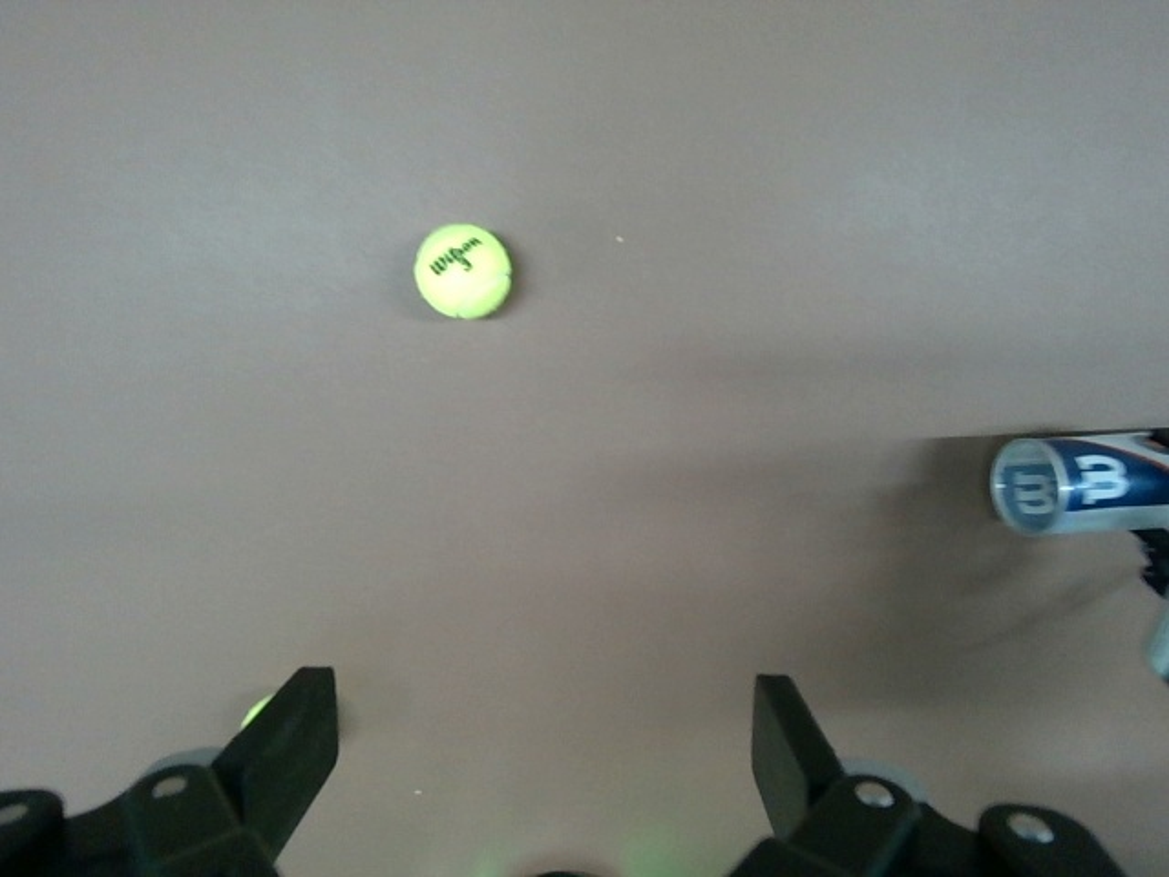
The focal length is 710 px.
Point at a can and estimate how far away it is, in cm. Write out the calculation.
Position in the image: (1065, 483)
Opposite edges: (1077, 437), (1082, 530)
Size in the image = sqrt((1082 - 1077)**2 + (530 - 437)**2) = 93 px
Real size ~ 7.2 cm
Depth = focal length * real size / size in the image = 710 * 7.2 / 93 = 55.0 cm
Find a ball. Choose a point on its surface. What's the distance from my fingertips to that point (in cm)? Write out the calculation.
Where the fingertips would meet: pixel (545, 714), depth ~ 16.4 cm
Ball: pixel (461, 265), depth ~ 49.8 cm
Forward = object depth - fingertip depth = 49.8 - 16.4 = 33.4 cm
Right of the fingertips ~ -8.1 cm
Down from the fingertips ~ -18.9 cm
Straight-line distance = sqrt(forward**2 + right**2 + down**2) = sqrt(33.4**2 + (-8.1)**2 + (-18.9)**2) = 39.2 cm
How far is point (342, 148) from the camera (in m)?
0.54
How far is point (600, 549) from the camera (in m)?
0.62
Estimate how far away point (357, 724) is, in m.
0.64
